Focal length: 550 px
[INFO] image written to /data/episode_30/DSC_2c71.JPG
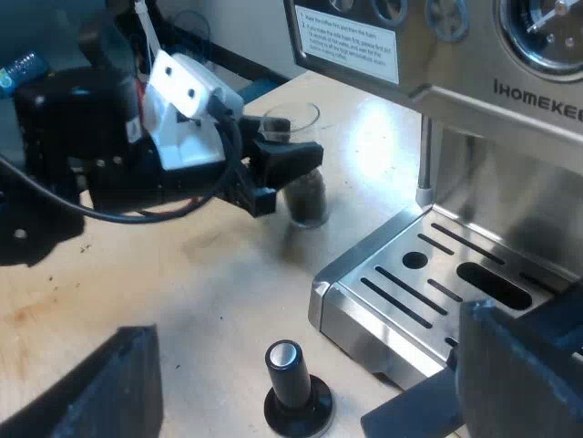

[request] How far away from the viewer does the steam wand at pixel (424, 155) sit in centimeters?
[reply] About 40.6 centimeters
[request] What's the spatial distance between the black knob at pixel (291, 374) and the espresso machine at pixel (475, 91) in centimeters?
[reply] About 21.4 centimeters
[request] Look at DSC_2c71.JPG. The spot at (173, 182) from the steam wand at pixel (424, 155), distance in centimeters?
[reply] About 18.8 centimeters
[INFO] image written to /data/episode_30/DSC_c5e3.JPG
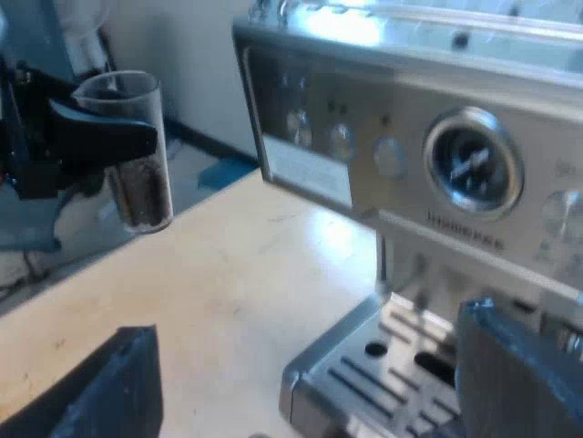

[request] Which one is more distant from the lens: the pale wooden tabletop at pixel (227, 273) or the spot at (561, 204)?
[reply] The pale wooden tabletop at pixel (227, 273)
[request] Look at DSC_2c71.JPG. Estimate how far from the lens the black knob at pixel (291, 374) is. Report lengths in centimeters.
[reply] About 35.8 centimeters
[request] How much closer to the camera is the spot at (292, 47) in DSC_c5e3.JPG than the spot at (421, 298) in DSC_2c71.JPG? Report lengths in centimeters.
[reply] 12.3 centimeters
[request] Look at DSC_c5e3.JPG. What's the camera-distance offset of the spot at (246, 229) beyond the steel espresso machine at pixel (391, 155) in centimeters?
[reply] About 46.4 centimeters
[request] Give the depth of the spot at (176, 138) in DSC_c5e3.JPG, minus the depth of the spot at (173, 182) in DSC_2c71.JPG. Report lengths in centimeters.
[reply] 232.1 centimeters
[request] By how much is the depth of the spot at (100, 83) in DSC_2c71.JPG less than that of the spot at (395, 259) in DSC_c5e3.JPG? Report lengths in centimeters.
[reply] 12.5 centimeters
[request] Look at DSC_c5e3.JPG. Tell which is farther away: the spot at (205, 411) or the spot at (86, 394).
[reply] The spot at (205, 411)
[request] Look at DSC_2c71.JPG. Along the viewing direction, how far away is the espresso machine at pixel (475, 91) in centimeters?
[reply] About 22.2 centimeters
